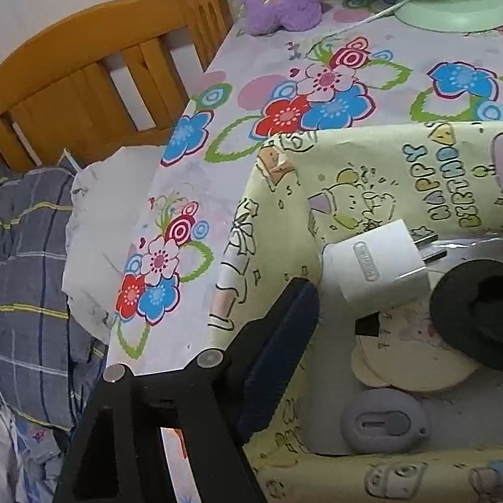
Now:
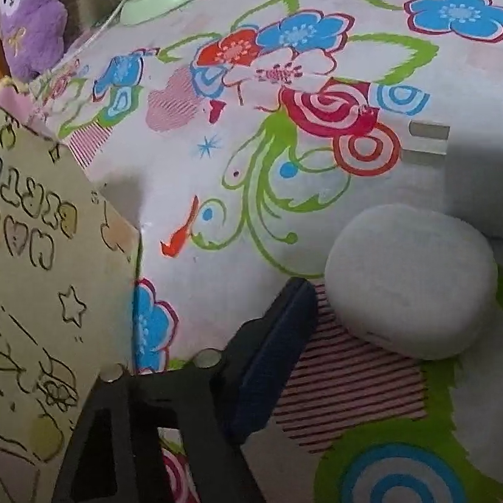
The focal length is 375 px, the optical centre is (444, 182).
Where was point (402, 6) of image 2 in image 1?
out of view
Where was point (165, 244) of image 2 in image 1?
out of view
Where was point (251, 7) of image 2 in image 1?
out of view
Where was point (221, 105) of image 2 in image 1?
out of view
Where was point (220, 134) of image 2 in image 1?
out of view
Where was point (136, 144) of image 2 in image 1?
out of view
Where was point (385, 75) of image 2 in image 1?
out of view
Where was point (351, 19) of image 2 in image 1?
out of view
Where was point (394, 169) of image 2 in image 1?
out of view
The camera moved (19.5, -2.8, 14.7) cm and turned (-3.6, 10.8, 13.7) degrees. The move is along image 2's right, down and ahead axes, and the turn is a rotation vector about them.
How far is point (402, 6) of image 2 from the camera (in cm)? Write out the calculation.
Same point in image 1: out of view, so can't triangulate
Depth: about 24.9 cm
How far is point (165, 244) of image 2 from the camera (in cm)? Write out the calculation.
Same point in image 1: out of view, so can't triangulate
Depth: about 12.6 cm
